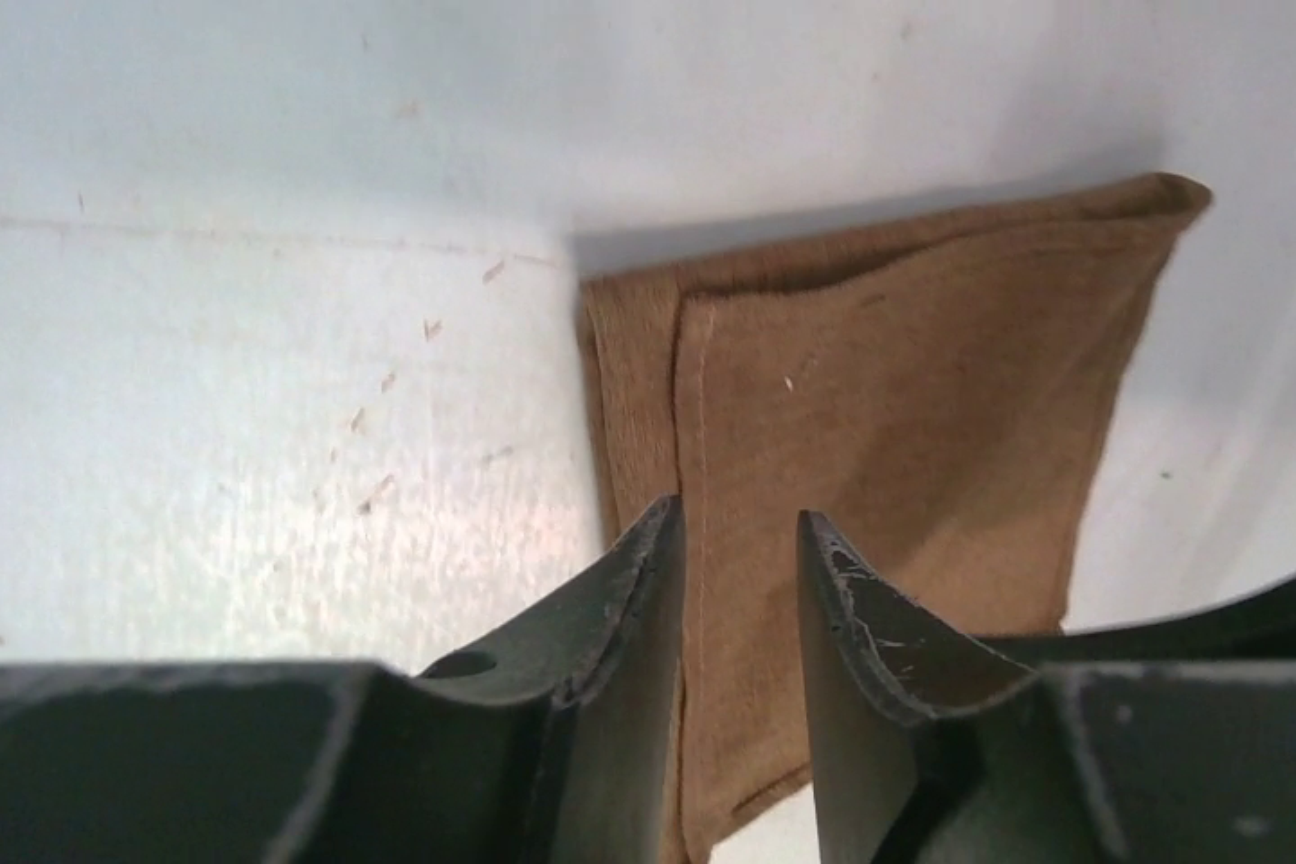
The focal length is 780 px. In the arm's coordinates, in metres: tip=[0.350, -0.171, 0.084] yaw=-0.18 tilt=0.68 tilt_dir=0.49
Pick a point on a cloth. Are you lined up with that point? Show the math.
Cloth: pixel (866, 373)
Going straight down, the gripper lands at: (595, 400)
Offset right in the picture ≈ 0.091 m
Offset up in the picture ≈ -0.012 m, ignoring height (the point only appears above the landing spot because of the viewpoint)
Picture right, in the arm's axes = (cos(yaw), sin(yaw)) = (cos(-0.18), sin(-0.18)) = (0.984, -0.179)
Picture up, in the arm's axes = (-sin(yaw), cos(yaw)) = (0.179, 0.984)
Move = offset right × picture right + offset up × picture up = 0.091 × (0.984, -0.179) + (-0.012) × (0.179, 0.984) = (0.087, -0.028) m
New position = tip + move = (0.350, -0.171) + (0.087, -0.028) = (0.437, -0.199) m
Length of the move = √(0.087² + (-0.028)²) = 0.091 m
Lined up (within 0.02 m)? 0.091 ≥ 0.02, so no
